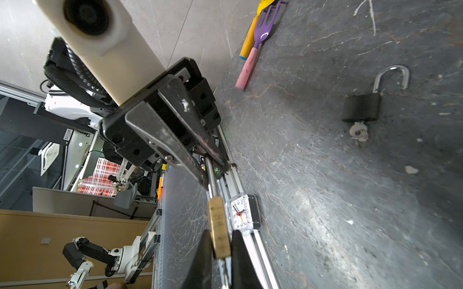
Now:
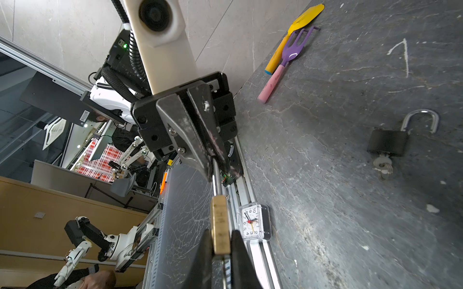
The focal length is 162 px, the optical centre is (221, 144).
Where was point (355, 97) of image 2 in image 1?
[327, 66]
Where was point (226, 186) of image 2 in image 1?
[216, 181]
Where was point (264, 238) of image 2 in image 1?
[254, 228]
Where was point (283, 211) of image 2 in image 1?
[270, 197]
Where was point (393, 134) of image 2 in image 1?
[366, 98]
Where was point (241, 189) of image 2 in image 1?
[230, 182]
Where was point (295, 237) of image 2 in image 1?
[283, 222]
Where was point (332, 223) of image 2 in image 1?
[316, 201]
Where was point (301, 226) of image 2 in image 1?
[288, 210]
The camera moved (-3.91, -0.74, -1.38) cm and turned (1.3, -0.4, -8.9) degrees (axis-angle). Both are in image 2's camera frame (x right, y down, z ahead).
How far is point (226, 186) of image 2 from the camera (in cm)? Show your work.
Match in image 1: (216, 181)
Lens distortion: small
With the camera's turn undone = (216, 181) rotated by (-1.3, 0.4, 8.9) degrees = (211, 184)
Shift in x = 211 − 226 = -15 px
Pixels from centre = 211 − 221 = -10 px
Depth = (focal length × move right − pixels from centre × move ahead) / shift = (162 × (-3.91) − (-10) × (-1.38)) / (-15) = (-633.42 − 13.8) / (-15) = -647.22 / (-15) = 43.1 cm
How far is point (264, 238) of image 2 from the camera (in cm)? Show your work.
Match in image 1: (254, 228)
Lens distortion: small, but non-square pixels can throw off triangulation
Depth by eye ≈ 27.5 cm
